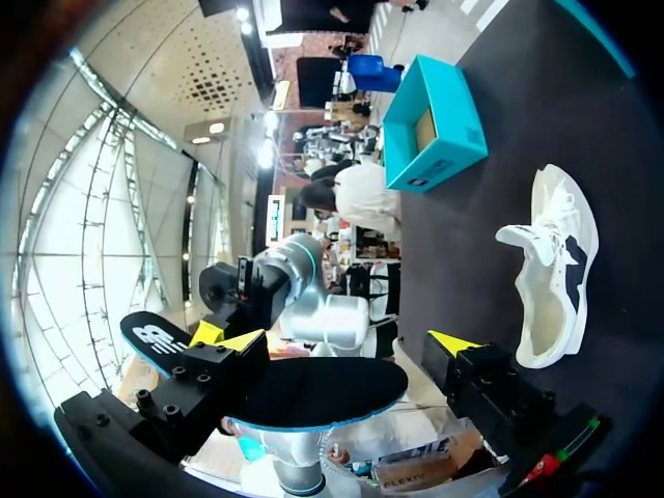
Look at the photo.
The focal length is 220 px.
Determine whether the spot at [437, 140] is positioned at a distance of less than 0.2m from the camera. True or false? False.
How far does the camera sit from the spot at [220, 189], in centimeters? 547.2cm.
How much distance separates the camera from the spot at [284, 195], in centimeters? 595.4cm.
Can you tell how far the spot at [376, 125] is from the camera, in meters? 3.855m.
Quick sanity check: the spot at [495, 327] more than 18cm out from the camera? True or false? True.
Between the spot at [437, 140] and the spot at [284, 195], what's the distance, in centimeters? 610.3cm.
